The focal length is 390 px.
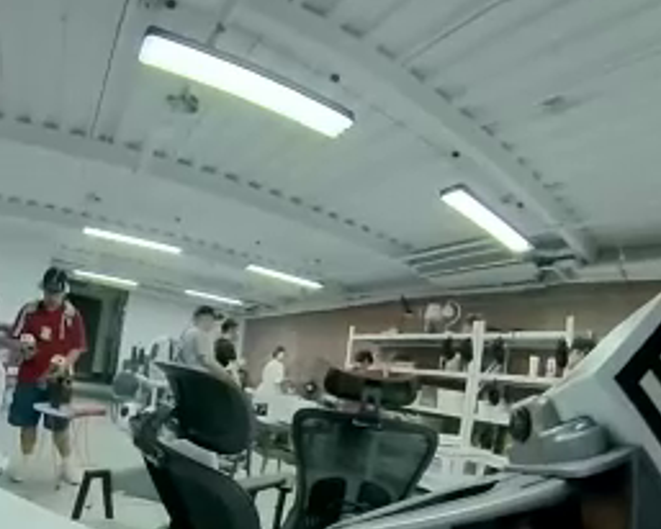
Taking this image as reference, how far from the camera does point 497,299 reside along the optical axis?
495.1 centimetres

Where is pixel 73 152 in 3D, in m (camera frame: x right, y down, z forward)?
(-2.096, -1.083, 2.882)

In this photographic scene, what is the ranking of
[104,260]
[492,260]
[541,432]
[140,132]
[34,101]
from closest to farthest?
[541,432]
[34,101]
[140,132]
[104,260]
[492,260]

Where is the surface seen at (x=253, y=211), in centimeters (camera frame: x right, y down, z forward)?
(-79.1, -57.6, 418.6)

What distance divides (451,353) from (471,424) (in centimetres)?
87.4

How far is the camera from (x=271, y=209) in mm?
4074

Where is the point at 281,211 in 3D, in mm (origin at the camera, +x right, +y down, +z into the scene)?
(-487, -554, 4149)

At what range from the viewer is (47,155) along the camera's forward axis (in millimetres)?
3054

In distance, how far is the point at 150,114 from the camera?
9.236 feet

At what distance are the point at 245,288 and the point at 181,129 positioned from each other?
2330 mm

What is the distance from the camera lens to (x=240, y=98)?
2.713 m

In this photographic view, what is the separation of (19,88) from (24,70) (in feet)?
0.784

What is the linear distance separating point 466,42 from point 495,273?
3184 mm

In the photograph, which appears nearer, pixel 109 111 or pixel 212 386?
pixel 212 386

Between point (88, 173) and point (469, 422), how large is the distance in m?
4.771

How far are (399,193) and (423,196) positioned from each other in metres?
0.218

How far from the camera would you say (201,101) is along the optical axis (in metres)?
2.711

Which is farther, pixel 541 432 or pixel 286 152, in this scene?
pixel 286 152

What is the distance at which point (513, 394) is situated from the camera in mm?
4169

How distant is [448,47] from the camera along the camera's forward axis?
2236mm

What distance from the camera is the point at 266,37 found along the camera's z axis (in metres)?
2.174

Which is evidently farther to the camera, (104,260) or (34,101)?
(104,260)

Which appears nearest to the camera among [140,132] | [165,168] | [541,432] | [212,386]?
[541,432]
